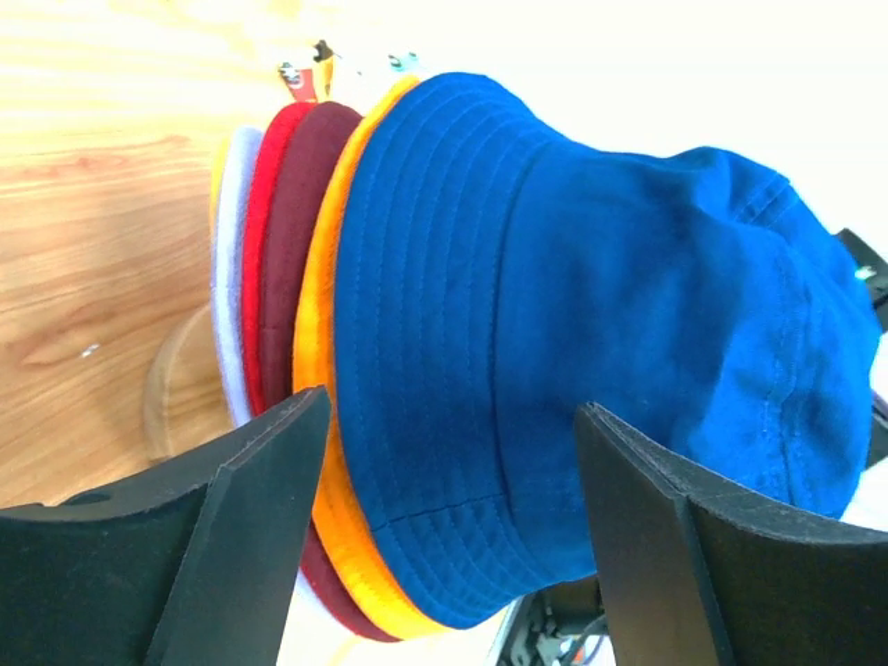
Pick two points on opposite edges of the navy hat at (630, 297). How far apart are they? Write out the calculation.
Physical size ≈ 16.5 cm
Endpoints: (339, 385), (832, 237)
Size in the image = √((832 - 339)² + (385 - 237)²) = 515 px
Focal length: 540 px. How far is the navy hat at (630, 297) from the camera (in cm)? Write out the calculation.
Depth = focal length · physical size / size in the image = 540 · 16.5 / 515 = 17.3 cm
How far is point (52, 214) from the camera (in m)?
0.260
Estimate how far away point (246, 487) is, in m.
0.091
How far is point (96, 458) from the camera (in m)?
0.250
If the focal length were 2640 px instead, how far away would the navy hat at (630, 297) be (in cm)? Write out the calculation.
Depth = focal length · physical size / size in the image = 2640 · 16.5 / 515 = 84.6 cm
